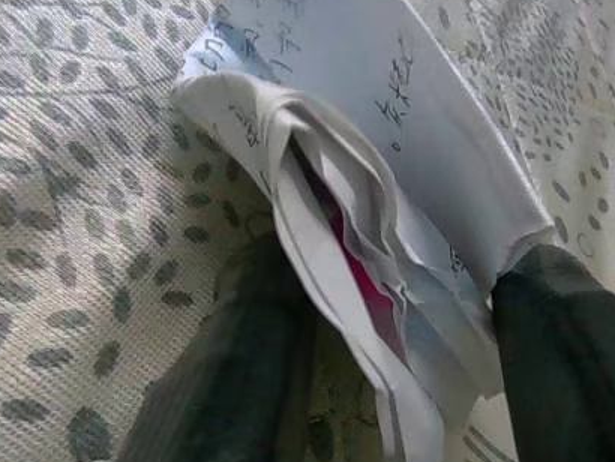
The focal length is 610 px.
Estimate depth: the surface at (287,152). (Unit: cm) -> 9.6 centimeters
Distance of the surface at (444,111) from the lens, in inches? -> 3.6 inches
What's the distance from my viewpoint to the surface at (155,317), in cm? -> 9.5 centimeters
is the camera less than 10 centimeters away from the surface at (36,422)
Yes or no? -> yes
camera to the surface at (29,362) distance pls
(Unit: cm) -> 8.3 centimeters
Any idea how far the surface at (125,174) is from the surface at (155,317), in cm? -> 2.4 centimeters
